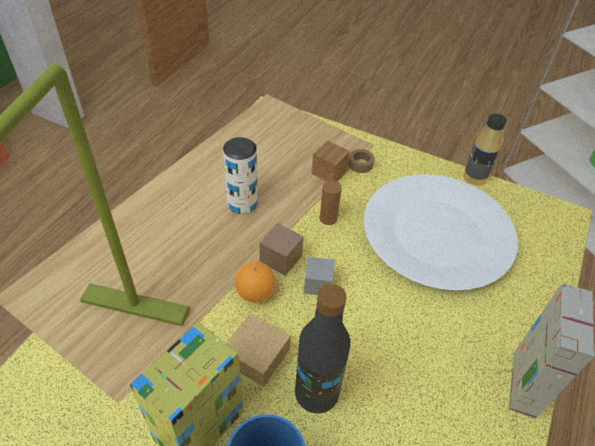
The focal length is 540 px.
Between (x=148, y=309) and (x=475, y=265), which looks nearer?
(x=148, y=309)

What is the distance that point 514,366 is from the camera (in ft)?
2.49

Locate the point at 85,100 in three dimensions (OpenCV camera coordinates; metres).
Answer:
(-0.886, -0.512, 2.276)

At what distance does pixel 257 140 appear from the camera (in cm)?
107.6

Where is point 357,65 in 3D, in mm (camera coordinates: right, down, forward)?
(280, -739, 2540)

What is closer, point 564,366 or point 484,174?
point 564,366

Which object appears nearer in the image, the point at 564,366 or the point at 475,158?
the point at 564,366

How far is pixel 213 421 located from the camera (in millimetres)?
634

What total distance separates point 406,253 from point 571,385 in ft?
3.08

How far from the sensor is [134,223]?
0.92 meters

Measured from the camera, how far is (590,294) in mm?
645

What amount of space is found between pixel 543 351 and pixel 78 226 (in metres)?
1.56

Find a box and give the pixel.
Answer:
[259, 348]

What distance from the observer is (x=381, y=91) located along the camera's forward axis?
2409mm

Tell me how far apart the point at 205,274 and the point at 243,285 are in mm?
94

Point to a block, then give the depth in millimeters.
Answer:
(330, 161), 970 millimeters

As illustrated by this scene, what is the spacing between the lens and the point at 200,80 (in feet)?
7.89

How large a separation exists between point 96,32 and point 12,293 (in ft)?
7.10

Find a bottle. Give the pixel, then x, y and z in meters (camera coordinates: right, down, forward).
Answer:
(485, 151), at (0.330, -0.126, 0.955)

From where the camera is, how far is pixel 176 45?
2.37m
